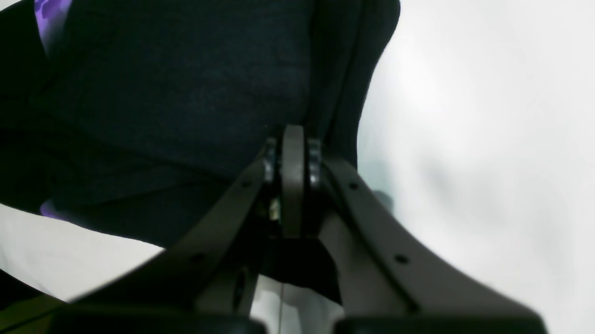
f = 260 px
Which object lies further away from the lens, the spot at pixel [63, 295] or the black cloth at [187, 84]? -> The spot at pixel [63, 295] is the more distant one.
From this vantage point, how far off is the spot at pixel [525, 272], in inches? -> Its depth is about 6.8 inches.
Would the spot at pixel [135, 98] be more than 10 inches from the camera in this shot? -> nope
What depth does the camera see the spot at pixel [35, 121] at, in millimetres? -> The depth is 179 millimetres.
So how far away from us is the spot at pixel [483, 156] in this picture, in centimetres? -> Approximately 16.7 centimetres.
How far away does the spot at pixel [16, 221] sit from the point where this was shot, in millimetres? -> I'd estimate 242 millimetres.
